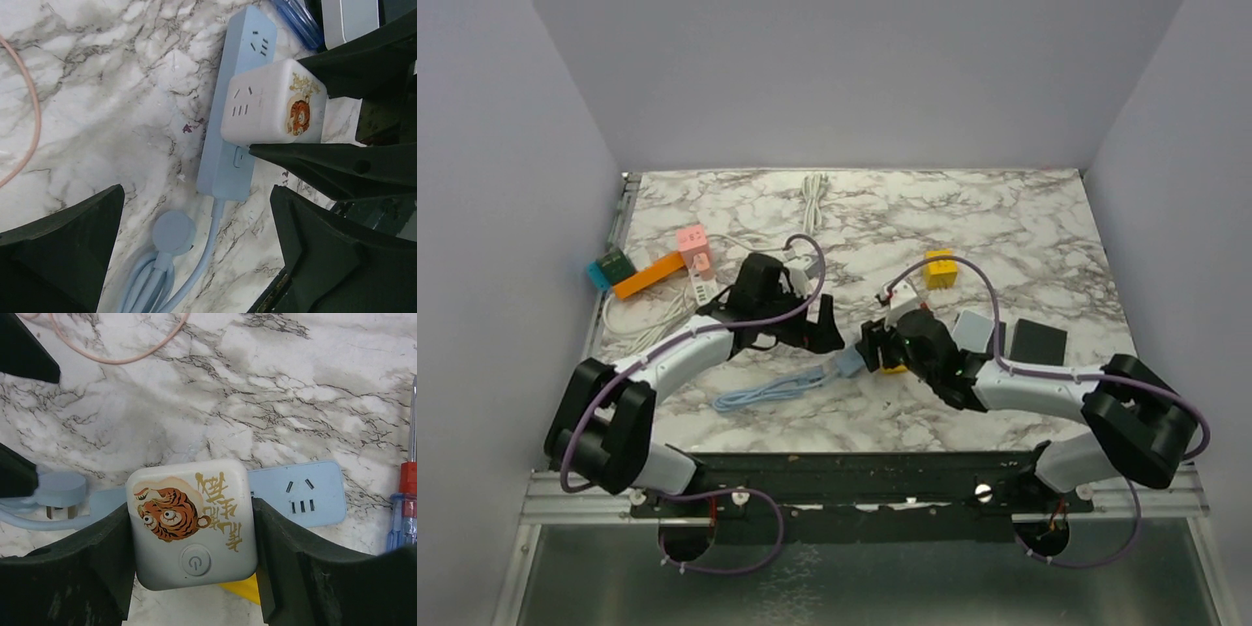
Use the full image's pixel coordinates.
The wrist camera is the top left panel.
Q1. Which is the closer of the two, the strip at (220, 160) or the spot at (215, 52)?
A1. strip at (220, 160)

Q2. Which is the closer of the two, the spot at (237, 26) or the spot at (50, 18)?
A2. spot at (50, 18)

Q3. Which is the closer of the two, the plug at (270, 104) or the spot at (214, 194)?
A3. plug at (270, 104)

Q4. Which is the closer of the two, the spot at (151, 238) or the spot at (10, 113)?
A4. spot at (10, 113)

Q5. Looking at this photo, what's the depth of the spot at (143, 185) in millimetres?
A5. 227

